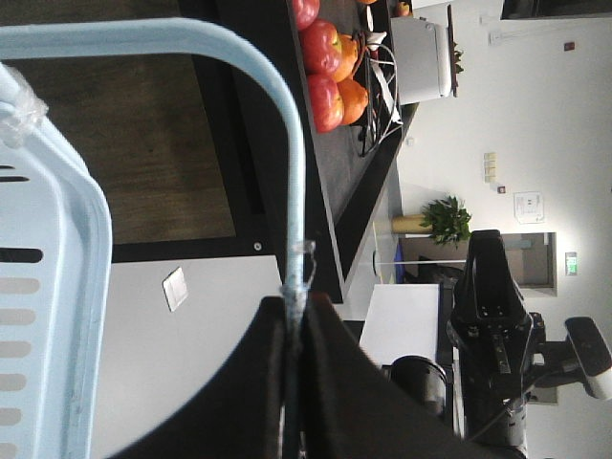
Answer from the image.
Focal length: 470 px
Let me know whether pixel (84, 269) is farther from the camera than 100 millimetres. -> yes
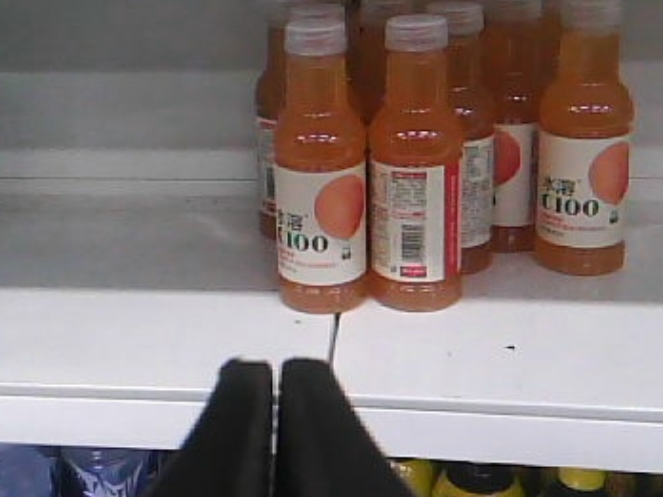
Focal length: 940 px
Let me know whether pixel (260, 389) is farther from the camera than 50 millimetres. -> yes
